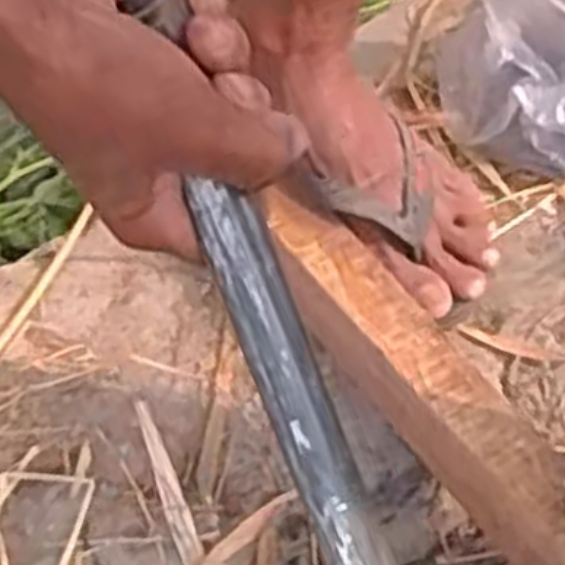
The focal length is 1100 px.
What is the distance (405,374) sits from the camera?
1.907ft

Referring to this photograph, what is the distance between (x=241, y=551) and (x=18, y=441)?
15.4 cm

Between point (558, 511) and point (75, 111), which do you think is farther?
point (558, 511)

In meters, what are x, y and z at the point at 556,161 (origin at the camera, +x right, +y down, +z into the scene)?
(0.178, -0.078, 0.715)

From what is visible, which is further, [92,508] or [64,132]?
[92,508]

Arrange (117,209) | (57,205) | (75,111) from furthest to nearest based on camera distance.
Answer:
(57,205) → (117,209) → (75,111)

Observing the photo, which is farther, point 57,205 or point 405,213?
point 57,205

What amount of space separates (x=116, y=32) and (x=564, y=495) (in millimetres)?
306

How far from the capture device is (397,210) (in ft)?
2.17

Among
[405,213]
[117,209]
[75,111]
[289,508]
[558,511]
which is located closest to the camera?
[75,111]

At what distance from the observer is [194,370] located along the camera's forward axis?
2.205ft

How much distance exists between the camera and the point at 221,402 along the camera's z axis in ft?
2.13

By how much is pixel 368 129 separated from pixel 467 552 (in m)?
0.26

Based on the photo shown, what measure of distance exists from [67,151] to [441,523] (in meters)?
0.37

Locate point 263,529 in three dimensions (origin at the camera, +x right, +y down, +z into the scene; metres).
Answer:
(-0.010, 0.133, 0.588)

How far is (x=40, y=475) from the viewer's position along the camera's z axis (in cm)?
61.3

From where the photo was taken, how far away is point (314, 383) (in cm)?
42.9

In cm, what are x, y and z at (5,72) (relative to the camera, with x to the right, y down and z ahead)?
(-9.0, -6.8, 37.2)

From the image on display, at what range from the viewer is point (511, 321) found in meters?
0.67

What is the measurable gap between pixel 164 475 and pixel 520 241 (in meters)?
0.28

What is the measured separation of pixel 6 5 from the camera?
36.2 cm

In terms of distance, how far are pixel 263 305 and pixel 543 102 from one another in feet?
1.15

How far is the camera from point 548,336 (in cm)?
65.8
